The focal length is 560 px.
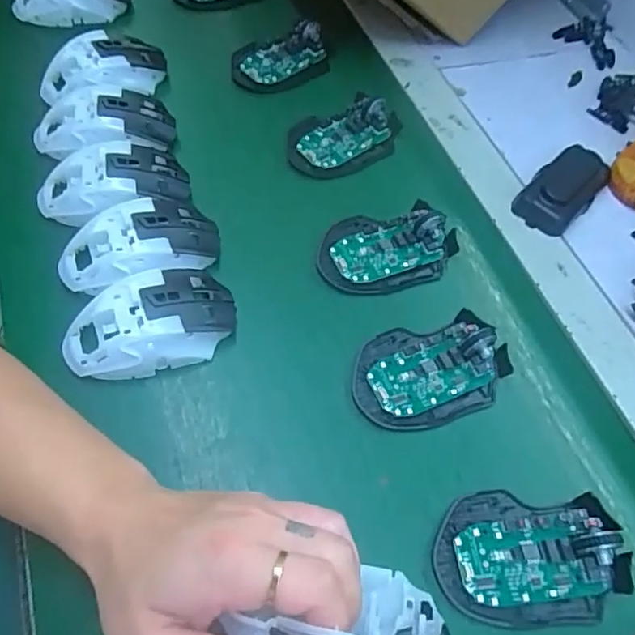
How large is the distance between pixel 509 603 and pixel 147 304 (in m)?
0.288

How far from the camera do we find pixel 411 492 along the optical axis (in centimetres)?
36.8

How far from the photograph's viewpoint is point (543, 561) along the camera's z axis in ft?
1.140

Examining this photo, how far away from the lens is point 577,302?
0.460 metres

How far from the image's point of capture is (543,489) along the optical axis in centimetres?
37.8

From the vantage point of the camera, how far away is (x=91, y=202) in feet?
1.388

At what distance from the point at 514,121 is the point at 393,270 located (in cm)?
23.6

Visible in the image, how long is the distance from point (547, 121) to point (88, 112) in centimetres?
43.3

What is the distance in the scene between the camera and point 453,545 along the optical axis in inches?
13.66

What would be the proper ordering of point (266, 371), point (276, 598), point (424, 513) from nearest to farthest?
point (276, 598) → point (424, 513) → point (266, 371)

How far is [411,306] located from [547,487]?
156 millimetres

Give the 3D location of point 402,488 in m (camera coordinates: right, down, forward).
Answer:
(0.055, 0.111, 0.368)

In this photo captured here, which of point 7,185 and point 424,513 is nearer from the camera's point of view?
point 424,513

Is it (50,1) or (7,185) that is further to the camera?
(50,1)

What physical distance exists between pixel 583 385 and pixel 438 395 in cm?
11.5

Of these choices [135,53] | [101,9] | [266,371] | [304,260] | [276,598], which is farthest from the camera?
[101,9]

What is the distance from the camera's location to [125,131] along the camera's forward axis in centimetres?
45.9

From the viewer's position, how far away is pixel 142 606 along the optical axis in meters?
0.243

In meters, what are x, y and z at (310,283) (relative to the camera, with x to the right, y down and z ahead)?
(-0.006, -0.027, 0.439)

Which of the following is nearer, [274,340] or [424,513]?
[424,513]

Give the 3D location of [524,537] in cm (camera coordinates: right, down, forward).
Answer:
(12.7, 13.5, 35.3)

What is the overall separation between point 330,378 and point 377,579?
140mm

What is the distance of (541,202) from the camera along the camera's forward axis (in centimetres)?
49.1
